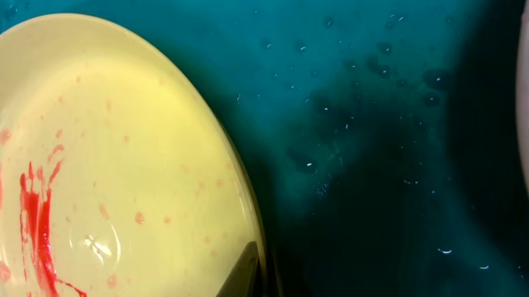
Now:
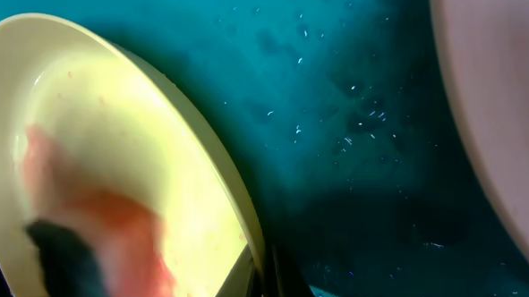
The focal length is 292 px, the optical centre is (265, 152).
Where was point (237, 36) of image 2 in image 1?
[292, 92]
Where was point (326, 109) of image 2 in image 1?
[370, 168]
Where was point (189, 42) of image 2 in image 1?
[240, 89]
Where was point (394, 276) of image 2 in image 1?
out of view
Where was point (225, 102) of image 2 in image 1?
[269, 149]
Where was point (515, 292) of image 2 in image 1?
on the gripper
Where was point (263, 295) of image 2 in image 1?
on the gripper
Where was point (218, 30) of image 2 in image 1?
[273, 84]
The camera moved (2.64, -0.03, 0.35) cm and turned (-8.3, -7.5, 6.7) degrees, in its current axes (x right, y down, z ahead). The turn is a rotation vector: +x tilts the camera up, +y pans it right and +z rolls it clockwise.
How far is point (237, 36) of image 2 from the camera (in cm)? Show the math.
Match in image 1: (292, 92)
Lens distortion: small
With the camera's turn undone = (292, 92) rotated by (8.3, 7.5, -6.7) degrees = (323, 39)
Parallax in x = 323 - 237 = 86 px
Pixels from centre = 323 - 265 = 58 px
Depth = (focal length * move right - pixels from centre * move ahead) / parallax = (292 * 2.64 - 58 * 0.35) / 86 = (770.88 - 20.3) / 86 = 750.58 / 86 = 8.7 cm
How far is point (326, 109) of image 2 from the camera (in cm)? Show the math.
Match in image 1: (370, 168)
Lens distortion: small
With the camera's turn undone = (370, 168) rotated by (8.3, 7.5, -6.7) degrees = (415, 110)
Parallax in x = 415 - 326 = 89 px
Pixels from centre = 415 - 265 = 150 px
Depth = (focal length * move right - pixels from centre * move ahead) / parallax = (292 * 2.64 - 150 * 0.35) / 89 = (770.88 - 52.5) / 89 = 718.38 / 89 = 8.1 cm
